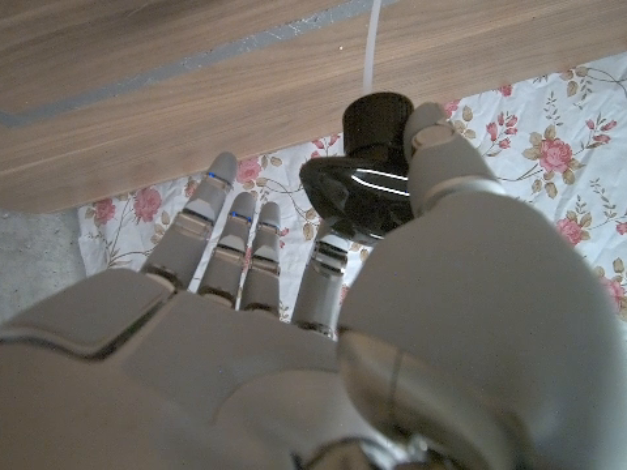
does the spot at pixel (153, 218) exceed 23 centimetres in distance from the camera yes
